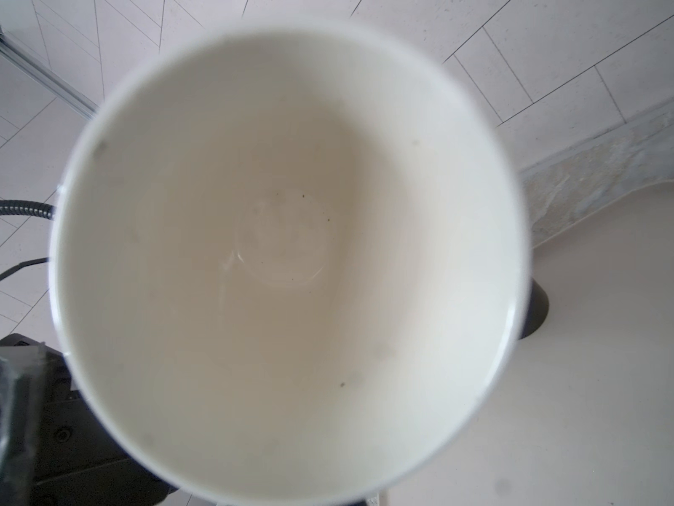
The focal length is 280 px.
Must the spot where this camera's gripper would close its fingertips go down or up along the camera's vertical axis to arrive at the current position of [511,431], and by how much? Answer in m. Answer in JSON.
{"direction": "down", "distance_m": 0.105}

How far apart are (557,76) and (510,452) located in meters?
0.416

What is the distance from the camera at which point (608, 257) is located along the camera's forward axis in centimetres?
32.4

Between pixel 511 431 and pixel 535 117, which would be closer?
pixel 511 431

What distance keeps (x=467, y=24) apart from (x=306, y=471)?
0.483 metres

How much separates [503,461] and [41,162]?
1.001 meters

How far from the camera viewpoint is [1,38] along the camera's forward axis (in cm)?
59.3

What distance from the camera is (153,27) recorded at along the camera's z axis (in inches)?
19.55

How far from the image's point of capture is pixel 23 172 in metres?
0.577

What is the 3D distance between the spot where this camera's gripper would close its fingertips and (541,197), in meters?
0.460

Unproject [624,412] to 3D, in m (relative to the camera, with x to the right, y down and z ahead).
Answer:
(0.223, 0.117, 0.248)

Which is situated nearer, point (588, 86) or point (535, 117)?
point (588, 86)

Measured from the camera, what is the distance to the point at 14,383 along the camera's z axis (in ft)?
0.225

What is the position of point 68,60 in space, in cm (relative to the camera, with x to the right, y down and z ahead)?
(-61.4, -41.5, 59.7)

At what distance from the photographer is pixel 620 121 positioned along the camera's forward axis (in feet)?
1.411

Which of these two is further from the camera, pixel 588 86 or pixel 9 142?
pixel 9 142

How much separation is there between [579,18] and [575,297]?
287mm

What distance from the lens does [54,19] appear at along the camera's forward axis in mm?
531

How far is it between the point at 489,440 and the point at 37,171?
3.218ft

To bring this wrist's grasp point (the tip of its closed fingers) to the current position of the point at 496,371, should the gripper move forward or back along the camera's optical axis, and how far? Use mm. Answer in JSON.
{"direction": "back", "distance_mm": 29}

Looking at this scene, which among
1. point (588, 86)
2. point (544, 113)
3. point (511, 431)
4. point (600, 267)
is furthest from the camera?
point (544, 113)

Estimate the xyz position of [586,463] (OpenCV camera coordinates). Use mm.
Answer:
(195, 156, 243)

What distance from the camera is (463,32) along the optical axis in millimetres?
403

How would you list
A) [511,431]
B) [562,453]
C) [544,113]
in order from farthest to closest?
[544,113] > [511,431] > [562,453]

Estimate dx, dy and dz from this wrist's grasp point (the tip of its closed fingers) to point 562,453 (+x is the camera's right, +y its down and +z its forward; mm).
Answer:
(202, 101, 167)

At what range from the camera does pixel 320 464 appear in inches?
2.56

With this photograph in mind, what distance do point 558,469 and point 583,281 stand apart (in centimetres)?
17.0
